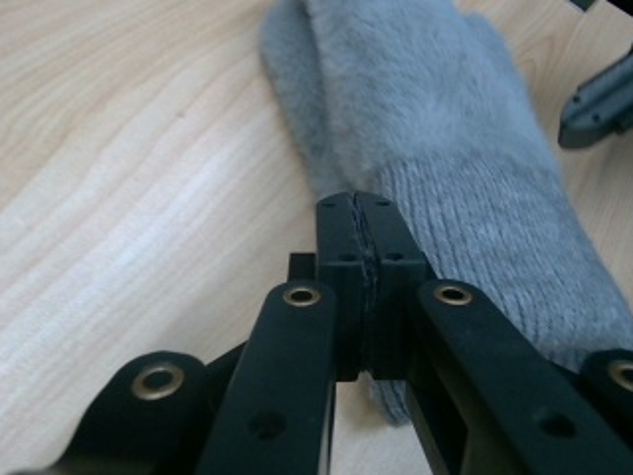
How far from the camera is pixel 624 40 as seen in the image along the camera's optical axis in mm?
333

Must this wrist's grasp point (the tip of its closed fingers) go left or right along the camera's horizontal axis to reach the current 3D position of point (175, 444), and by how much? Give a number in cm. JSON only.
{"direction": "left", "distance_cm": 2.8}

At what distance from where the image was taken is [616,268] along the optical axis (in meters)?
0.216

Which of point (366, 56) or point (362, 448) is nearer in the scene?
point (362, 448)

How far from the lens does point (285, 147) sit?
0.204 meters

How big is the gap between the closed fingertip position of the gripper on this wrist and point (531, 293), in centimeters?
6.4

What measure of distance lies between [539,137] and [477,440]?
17.0 cm

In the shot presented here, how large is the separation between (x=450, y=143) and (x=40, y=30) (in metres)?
0.197

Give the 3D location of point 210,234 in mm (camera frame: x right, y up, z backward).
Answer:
(-43, 1, -174)

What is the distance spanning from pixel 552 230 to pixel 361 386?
0.299ft

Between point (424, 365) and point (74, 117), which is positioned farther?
point (74, 117)

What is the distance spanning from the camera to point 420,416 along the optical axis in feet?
0.251

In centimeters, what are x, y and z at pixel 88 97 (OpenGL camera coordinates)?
(-10.2, 6.2, -19.2)

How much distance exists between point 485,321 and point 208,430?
0.045 metres

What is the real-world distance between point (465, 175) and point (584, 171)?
132 millimetres

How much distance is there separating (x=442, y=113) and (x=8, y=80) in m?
0.187

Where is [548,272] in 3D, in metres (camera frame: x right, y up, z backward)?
(0.079, -0.012, -0.143)

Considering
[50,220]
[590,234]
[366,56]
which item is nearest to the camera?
[50,220]

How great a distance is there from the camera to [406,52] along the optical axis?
0.184 meters

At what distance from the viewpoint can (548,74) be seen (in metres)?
0.287

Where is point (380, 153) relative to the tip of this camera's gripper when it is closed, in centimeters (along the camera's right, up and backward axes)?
(1.3, 3.5, -5.4)

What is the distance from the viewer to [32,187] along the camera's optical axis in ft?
0.549

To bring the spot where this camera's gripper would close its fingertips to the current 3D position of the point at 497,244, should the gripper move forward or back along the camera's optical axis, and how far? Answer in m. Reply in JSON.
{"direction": "forward", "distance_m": 0.035}

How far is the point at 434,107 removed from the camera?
177 millimetres

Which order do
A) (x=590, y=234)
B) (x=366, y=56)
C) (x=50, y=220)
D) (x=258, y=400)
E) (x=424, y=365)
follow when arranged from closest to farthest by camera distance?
(x=258, y=400) → (x=424, y=365) → (x=50, y=220) → (x=366, y=56) → (x=590, y=234)

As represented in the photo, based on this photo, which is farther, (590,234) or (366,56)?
(590,234)

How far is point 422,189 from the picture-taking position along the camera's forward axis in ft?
0.519
